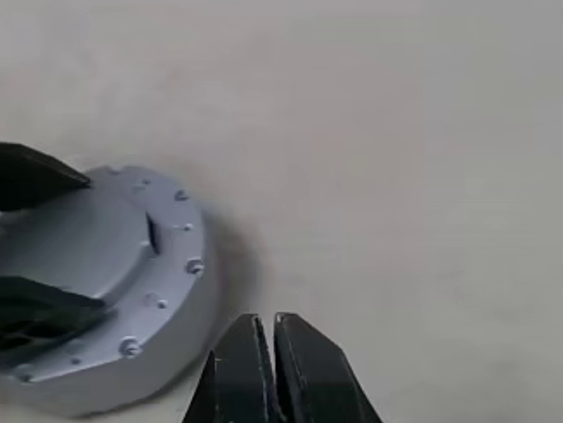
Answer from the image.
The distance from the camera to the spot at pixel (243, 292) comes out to 23.7 cm.
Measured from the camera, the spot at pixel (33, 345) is 19.1 cm away.
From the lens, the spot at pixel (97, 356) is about 19.1 cm away.
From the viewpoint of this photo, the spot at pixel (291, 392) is 8.0 cm away.
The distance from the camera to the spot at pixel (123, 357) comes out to 19.0 cm.
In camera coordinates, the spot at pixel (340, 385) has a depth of 7.8 cm.
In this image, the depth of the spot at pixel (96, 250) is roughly 21.1 cm.
